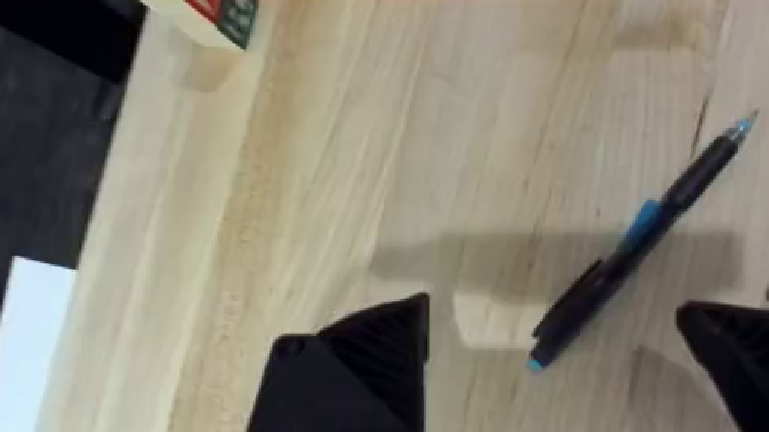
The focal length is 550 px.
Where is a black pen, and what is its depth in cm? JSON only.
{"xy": [601, 281], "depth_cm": 24.8}
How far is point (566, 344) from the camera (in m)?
0.253
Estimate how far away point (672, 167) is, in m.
0.253
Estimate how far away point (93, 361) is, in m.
0.317
